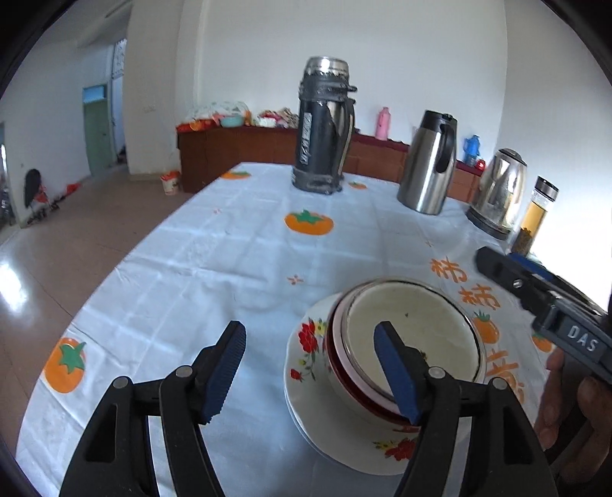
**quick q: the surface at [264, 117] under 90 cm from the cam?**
Nope

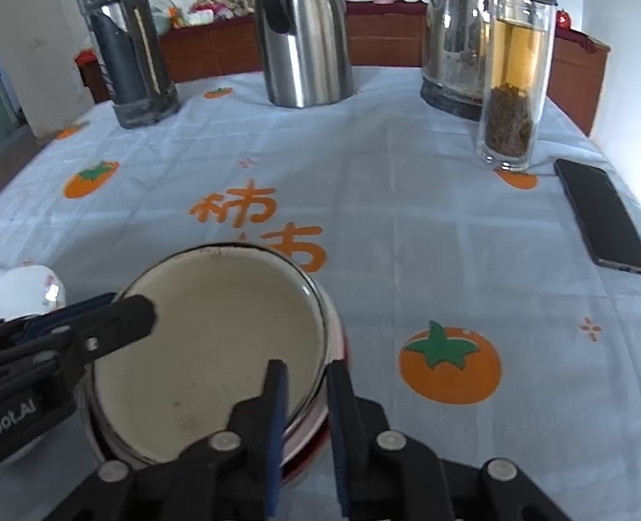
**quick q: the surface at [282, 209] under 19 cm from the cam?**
Nope

